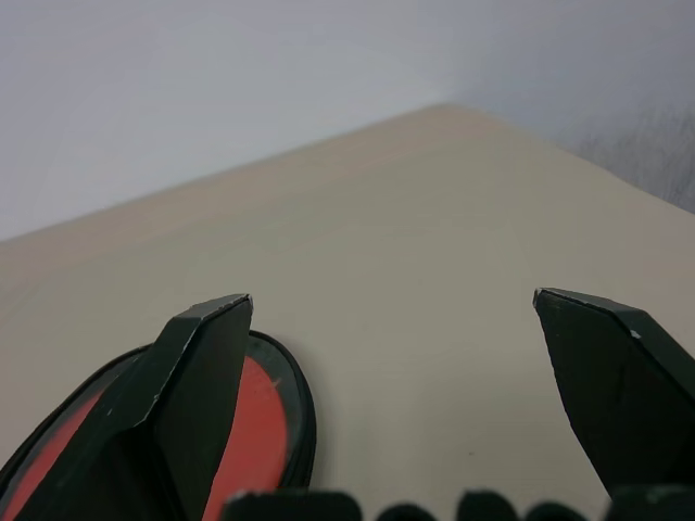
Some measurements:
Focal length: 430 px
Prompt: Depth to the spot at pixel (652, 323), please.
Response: Its depth is about 2.9 inches.

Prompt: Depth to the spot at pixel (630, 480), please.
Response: Its depth is about 2.8 inches.

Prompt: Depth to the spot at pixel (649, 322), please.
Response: Its depth is about 2.9 inches.

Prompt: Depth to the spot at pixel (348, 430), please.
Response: Its depth is about 8.5 inches.

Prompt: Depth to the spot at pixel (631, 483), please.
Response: Its depth is about 2.8 inches.

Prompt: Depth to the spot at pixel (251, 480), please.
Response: Its depth is about 7.3 inches.

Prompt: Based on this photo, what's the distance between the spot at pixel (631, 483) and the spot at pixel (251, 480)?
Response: I'd say 6.1 inches.

